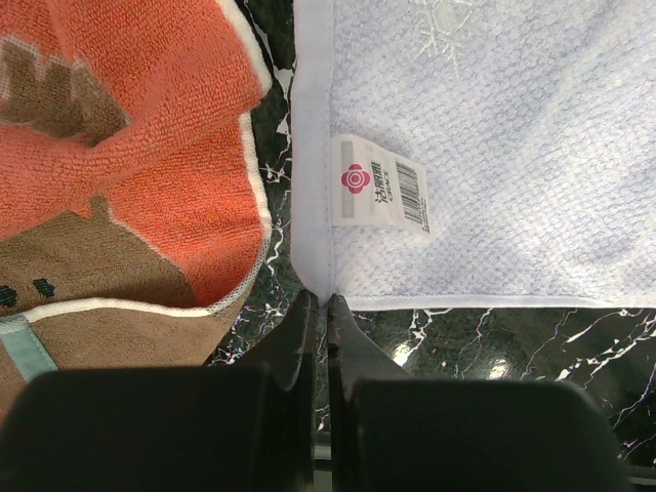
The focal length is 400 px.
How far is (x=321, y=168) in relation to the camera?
0.509ft

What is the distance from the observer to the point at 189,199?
183 mm

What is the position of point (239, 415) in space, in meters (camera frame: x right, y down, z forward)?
(-0.010, 0.018, 0.044)

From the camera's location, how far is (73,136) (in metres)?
0.155

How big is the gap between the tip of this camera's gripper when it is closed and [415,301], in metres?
0.063

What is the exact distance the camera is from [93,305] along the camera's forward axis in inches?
7.82

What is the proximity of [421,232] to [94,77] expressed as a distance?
0.471 ft

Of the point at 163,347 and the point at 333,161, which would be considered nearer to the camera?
the point at 333,161

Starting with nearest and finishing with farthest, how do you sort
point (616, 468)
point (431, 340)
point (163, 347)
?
point (616, 468)
point (163, 347)
point (431, 340)

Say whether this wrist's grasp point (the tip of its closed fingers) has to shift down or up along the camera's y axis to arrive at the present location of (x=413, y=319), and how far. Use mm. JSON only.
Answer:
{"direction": "down", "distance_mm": 22}

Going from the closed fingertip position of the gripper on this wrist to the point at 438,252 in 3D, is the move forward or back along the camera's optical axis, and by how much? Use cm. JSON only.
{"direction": "forward", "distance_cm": 4.0}

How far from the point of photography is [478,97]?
17.2 centimetres

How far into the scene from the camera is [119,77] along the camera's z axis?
145mm

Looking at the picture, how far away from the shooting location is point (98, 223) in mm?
184

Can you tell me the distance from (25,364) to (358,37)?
0.742 feet

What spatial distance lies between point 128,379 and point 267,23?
157mm

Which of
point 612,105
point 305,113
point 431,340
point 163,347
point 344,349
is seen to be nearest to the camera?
point 344,349

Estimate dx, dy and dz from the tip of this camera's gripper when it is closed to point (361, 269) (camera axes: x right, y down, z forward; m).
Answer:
(0.016, -0.011, 0.023)

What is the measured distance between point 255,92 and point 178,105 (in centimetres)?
2.7

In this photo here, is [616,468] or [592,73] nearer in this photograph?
[616,468]

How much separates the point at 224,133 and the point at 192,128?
0.104 feet

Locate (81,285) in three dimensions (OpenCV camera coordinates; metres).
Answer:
(-0.123, 0.018, 0.197)

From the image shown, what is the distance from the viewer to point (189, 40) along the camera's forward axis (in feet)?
0.470

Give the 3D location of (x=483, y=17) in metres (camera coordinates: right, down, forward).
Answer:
(0.062, -0.093, 0.158)

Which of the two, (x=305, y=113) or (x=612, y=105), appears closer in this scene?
(x=305, y=113)

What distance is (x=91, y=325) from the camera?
0.206 metres

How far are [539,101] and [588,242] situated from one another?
0.081 meters
